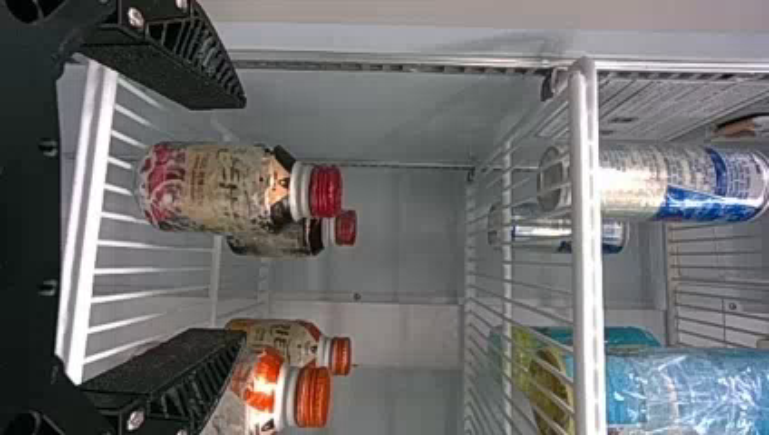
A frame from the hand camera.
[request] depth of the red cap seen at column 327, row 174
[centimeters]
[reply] 26.8
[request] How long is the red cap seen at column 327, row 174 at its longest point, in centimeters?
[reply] 3.3
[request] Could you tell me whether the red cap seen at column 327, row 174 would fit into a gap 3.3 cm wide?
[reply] Yep.
